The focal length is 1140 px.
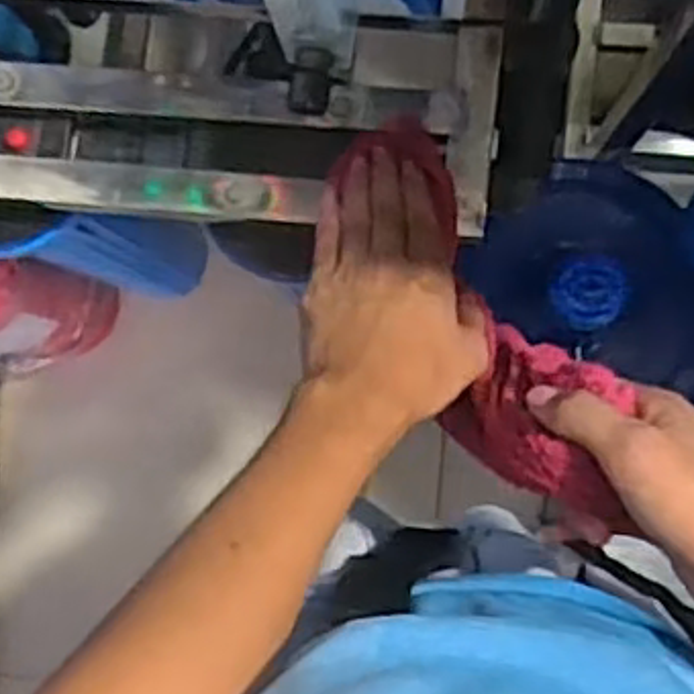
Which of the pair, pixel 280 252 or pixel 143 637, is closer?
pixel 143 637

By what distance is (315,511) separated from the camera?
459 mm

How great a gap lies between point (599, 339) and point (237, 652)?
667 millimetres

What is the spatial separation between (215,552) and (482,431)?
0.542 ft

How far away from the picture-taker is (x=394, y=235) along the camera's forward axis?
0.597m

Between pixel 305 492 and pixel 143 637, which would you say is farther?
pixel 305 492

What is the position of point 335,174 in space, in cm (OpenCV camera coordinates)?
(-0.7, -9.4, 62.6)

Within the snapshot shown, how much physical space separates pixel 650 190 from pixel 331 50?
1.738 ft

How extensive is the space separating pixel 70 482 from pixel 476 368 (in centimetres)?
92.0

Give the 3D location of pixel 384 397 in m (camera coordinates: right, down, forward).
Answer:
(0.017, 0.022, 0.514)

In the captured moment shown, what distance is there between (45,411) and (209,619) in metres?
1.006

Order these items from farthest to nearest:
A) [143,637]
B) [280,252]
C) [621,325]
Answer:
[621,325], [280,252], [143,637]

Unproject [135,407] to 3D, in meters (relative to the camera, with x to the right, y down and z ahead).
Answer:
(-0.262, 0.074, 1.397)

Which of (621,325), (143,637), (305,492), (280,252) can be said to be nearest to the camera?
(143,637)

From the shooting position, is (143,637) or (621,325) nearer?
(143,637)

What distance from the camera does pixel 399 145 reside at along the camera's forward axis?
630 millimetres

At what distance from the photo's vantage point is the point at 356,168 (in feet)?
2.044

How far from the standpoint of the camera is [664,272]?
983 millimetres

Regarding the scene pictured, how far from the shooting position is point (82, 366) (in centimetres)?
138.0

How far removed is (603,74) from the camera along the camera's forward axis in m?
1.279

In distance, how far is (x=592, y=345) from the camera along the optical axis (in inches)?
39.77

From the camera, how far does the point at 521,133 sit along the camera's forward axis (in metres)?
0.661

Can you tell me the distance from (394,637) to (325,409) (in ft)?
0.402
